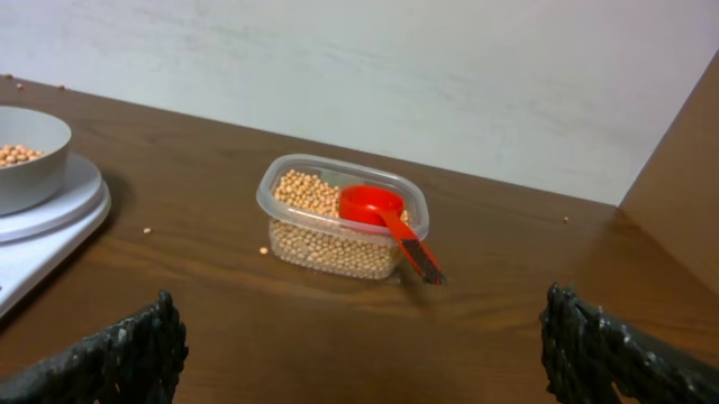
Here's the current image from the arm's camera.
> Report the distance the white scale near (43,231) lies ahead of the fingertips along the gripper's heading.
170 millimeters ahead.
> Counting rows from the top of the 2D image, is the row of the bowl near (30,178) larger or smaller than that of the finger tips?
The row number is smaller for the bowl near (30,178).
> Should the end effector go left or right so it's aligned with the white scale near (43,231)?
It's left for the white scale near (43,231).
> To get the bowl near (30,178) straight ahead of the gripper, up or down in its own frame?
To aim directly at the bowl near (30,178), the end effector must shift, in its own frame, down.
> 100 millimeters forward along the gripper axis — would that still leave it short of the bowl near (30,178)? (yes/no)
yes
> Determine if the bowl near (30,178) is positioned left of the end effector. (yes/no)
yes
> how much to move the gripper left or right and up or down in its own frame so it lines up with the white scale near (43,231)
Move 243 millimeters to the left and 67 millimeters down.
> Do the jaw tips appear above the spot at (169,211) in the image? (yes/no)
No.
